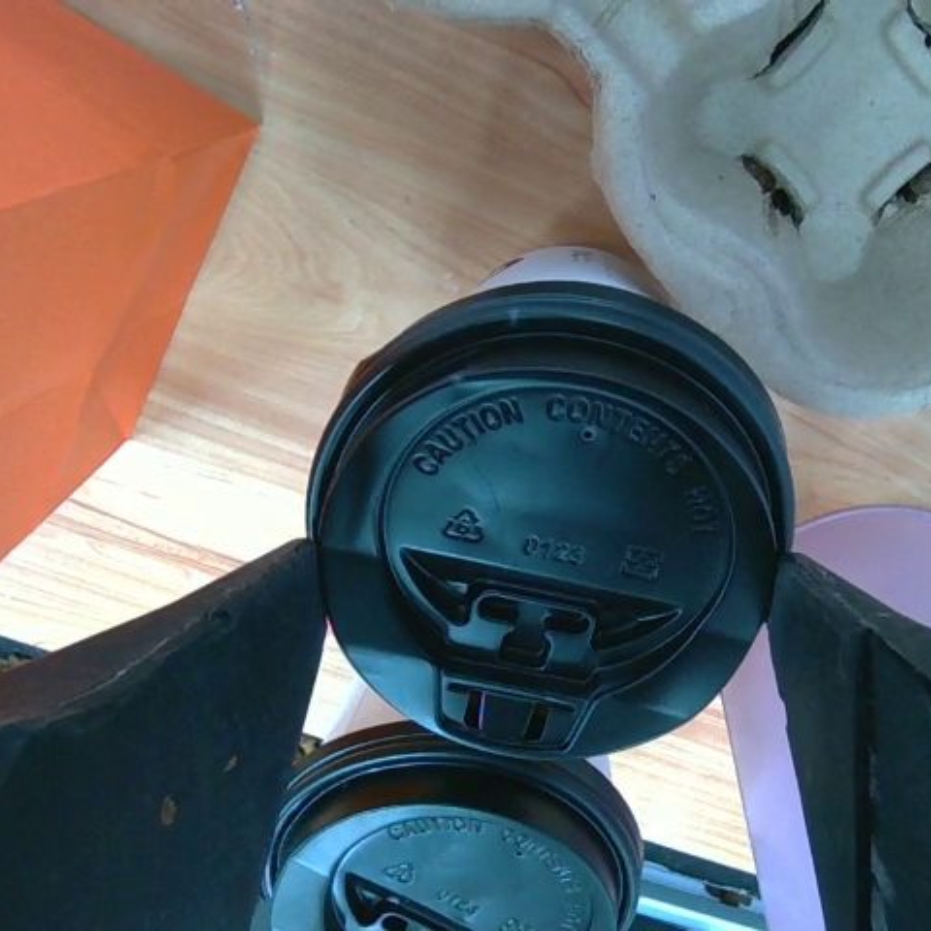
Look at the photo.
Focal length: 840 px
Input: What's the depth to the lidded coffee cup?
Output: about 0.134 metres
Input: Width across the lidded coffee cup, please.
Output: about 0.078 metres
